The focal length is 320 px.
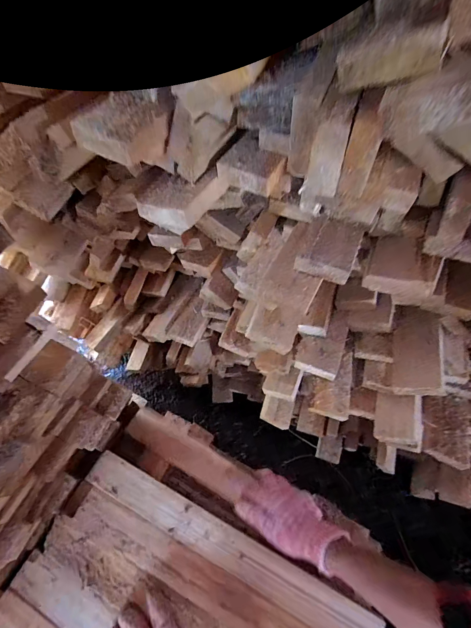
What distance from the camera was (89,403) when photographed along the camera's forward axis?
0.51 m

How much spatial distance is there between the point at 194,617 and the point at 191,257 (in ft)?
1.66

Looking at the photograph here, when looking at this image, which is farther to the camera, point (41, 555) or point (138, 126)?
point (41, 555)

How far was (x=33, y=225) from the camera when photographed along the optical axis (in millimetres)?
471

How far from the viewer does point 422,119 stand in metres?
0.16

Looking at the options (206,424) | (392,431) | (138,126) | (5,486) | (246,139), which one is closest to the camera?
(138,126)

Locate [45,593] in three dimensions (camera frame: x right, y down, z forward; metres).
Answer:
(-0.267, 0.393, 0.451)

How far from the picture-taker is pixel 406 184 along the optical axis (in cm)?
23.9

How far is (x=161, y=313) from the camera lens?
625 mm

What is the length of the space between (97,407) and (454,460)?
20.22 inches

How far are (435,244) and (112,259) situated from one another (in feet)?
1.71

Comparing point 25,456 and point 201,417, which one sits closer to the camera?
point 25,456

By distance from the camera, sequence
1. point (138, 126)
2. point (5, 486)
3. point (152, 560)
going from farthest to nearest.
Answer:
point (152, 560) > point (5, 486) > point (138, 126)

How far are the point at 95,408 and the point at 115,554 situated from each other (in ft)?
0.69

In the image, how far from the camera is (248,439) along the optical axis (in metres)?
0.93

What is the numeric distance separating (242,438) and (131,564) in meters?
0.50

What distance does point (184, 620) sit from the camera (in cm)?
43.6

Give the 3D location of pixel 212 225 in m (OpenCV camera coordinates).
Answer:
(-0.028, -0.110, 0.400)

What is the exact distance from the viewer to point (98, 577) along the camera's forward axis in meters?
0.46

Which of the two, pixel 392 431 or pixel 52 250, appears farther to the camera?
pixel 52 250

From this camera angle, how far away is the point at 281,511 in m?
0.47

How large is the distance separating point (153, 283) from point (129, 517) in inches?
15.94

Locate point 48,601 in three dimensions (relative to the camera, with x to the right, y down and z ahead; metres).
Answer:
(-0.261, 0.401, 0.448)
